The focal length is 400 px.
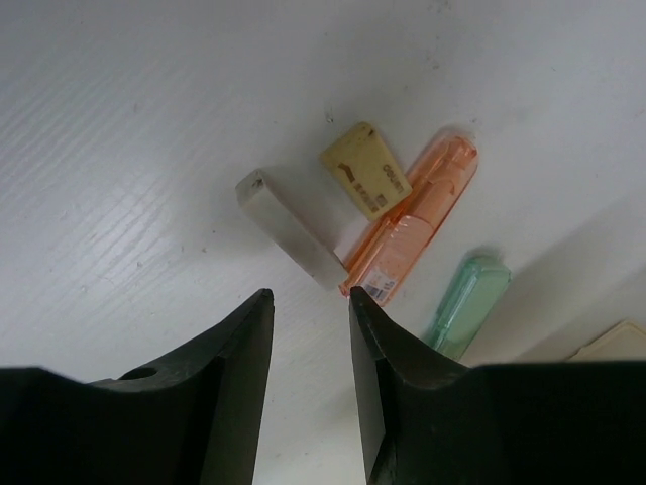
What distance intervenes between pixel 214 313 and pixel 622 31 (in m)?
0.209

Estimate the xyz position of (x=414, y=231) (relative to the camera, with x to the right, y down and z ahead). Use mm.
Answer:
(38, -6, 169)

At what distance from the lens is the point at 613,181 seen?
205 millimetres

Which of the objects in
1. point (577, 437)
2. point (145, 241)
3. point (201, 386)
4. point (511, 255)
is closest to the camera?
point (577, 437)

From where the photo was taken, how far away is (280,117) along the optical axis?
0.466ft

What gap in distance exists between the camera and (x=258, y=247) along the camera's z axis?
166 millimetres

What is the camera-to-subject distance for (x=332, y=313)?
7.77 inches

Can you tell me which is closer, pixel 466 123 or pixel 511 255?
pixel 466 123

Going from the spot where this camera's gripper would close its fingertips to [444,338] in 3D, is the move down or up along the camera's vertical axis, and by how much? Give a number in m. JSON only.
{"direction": "down", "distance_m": 0.032}

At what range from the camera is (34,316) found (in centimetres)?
15.4

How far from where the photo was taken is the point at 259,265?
171 millimetres

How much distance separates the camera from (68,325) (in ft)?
0.524

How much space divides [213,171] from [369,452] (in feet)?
0.345

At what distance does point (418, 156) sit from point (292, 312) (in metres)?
0.091

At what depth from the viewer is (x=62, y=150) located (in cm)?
12.7

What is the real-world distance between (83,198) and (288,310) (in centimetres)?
9.6

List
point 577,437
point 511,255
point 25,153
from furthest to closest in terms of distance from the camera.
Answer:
point 511,255 → point 25,153 → point 577,437

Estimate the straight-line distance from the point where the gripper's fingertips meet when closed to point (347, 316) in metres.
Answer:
0.057

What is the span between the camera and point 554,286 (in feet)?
0.778

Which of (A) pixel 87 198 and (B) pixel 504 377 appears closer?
(B) pixel 504 377

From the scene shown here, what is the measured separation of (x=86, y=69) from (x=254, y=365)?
0.331 feet

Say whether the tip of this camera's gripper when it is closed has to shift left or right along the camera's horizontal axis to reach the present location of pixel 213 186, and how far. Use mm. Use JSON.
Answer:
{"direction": "left", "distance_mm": 36}

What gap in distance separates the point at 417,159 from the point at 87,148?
0.122 m

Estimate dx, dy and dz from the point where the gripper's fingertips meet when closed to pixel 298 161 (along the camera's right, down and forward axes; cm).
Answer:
(-0.5, -5.1, 0.3)

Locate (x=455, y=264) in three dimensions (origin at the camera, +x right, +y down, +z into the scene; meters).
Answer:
(0.067, 0.010, 0.204)

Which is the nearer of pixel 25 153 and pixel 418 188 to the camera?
pixel 25 153

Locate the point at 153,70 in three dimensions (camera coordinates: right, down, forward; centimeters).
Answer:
(-5.3, -5.5, 12.4)
